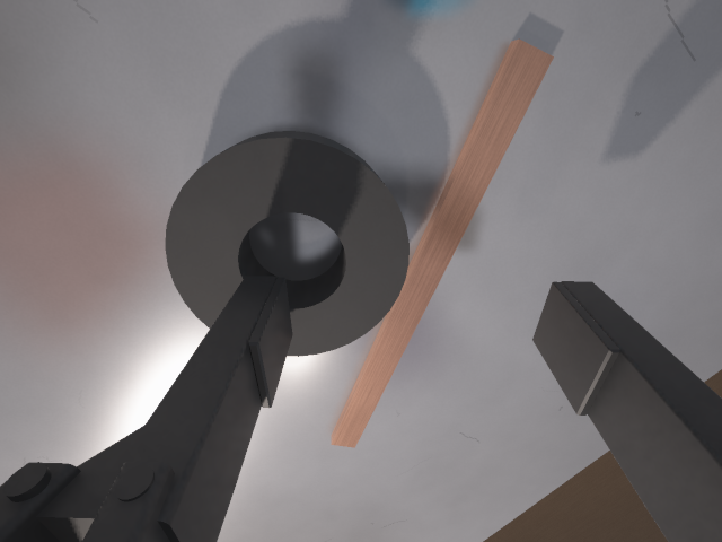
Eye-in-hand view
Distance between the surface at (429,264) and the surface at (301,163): 60 mm
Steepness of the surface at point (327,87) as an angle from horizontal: 0°
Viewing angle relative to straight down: 28°
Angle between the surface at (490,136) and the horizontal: 0°
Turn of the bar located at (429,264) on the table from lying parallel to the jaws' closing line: 70°
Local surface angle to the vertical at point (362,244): 90°
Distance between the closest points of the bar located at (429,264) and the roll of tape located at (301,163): 7 mm
